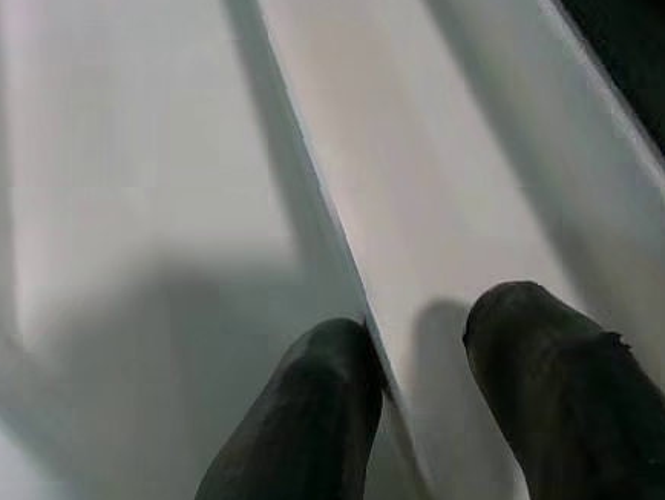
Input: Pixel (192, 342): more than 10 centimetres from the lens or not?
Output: Yes
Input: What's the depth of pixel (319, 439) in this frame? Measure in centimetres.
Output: 6.7 centimetres
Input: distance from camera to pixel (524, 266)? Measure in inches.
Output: 4.8 inches
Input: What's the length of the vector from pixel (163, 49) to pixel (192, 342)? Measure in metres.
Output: 0.082 metres
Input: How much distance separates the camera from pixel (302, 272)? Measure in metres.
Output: 0.126 metres
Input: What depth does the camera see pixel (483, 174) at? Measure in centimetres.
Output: 13.6 centimetres
